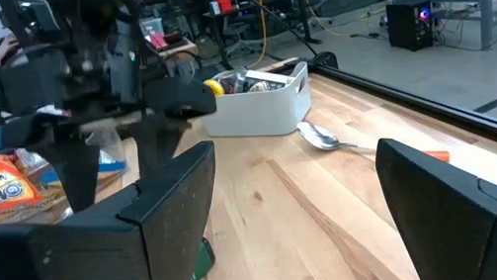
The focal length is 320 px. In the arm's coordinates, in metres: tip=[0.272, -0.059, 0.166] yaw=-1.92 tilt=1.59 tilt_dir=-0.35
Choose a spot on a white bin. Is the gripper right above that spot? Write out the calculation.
White bin: pixel (255, 114)
Where the gripper would land: below the image
Error right in the image ≈ -0.074 m
Error up in the image ≈ 0.387 m
Image right, in the arm's axes = (cos(yaw), sin(yaw)) = (cos(-1.92), sin(-1.92)) = (-0.342, -0.940)
Image up, in the arm's axes = (-sin(yaw), cos(yaw)) = (0.940, -0.342)
Move = error right × image right + error up × image up = -0.074 × (-0.342, -0.940) + 0.387 × (0.940, -0.342) = (0.389, -0.063) m
New position = tip + move = (0.272, -0.059) + (0.389, -0.063) = (0.661, -0.122) m
Distance to move = √(0.389² + (-0.063)²) = 0.394 m
Lined up (within 0.02 m)? 0.394 ≥ 0.02, so no
